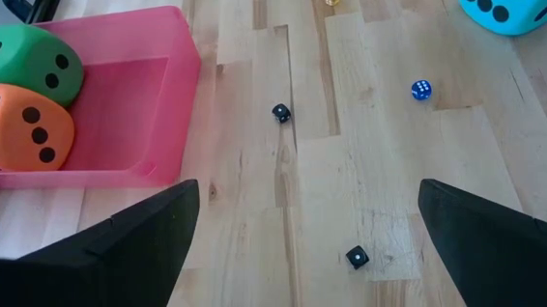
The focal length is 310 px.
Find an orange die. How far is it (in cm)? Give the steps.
Pixel: (21, 124)
Endpoints: (22, 88), (22, 170)
Size in the image = 170 − 88 = 82 px
Real size ≈ 8.1 cm
Depth = focal length × real size ÷ size in the image = 310 × 8.1 ÷ 82 = 30.6 cm
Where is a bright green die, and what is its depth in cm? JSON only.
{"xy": [21, 57], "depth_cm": 32.2}
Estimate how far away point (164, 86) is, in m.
0.288
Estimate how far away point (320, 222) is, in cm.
26.8
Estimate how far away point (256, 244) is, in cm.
27.0
